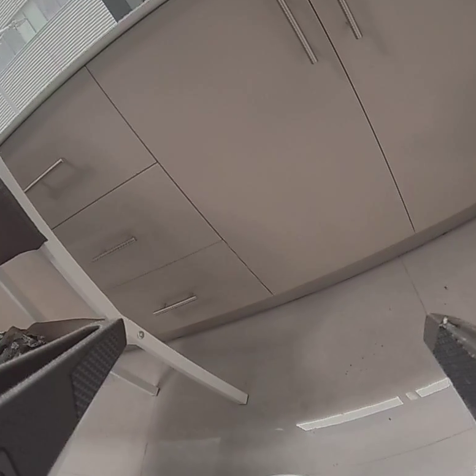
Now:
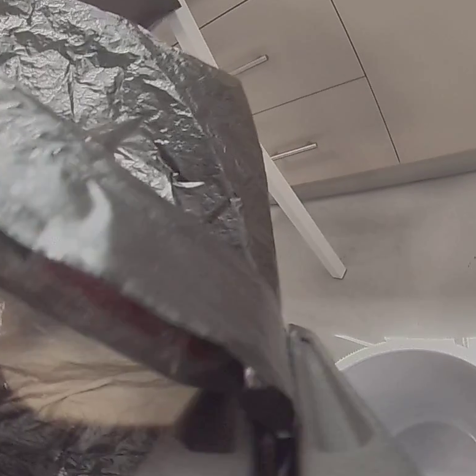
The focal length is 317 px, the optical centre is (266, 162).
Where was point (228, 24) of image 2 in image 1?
[95, 212]
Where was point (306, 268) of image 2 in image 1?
[215, 399]
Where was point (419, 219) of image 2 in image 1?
[301, 336]
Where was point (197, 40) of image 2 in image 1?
[68, 261]
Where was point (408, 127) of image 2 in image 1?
[270, 269]
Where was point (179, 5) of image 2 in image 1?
[45, 239]
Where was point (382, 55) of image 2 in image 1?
[232, 223]
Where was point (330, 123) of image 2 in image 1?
[204, 277]
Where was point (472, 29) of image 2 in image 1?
[302, 191]
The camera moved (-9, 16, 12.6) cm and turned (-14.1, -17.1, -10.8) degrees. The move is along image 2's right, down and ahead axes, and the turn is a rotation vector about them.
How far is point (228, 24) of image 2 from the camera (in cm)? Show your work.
In image 1: (95, 212)
Lens distortion: too large to triangulate
Estimated depth ≈ 59.3 cm
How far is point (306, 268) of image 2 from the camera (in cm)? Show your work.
In image 1: (215, 399)
Lens distortion: too large to triangulate
Estimated depth ≈ 73.0 cm
